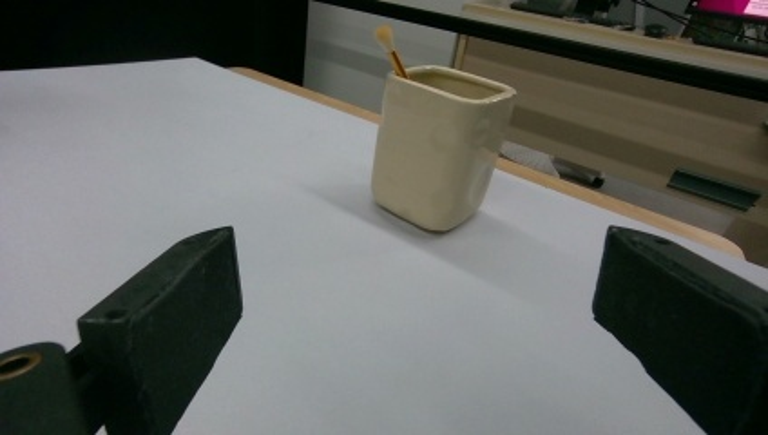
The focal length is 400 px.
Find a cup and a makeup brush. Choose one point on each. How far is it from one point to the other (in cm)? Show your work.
Cup: at (446, 107), depth ≈ 25.4 cm
Makeup brush: at (384, 38), depth ≈ 26.4 cm
Gap across the image ≈ 6.3 cm
Depth gap = 26.4 − 25.4 = 1.0 cm
Straight-line distance = √(gap across the image² + depth gap²) = √(6.3² + 1.0²) = 6.4 cm
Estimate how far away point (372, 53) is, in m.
1.648
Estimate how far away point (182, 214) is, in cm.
28.2
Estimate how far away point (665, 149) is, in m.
1.201
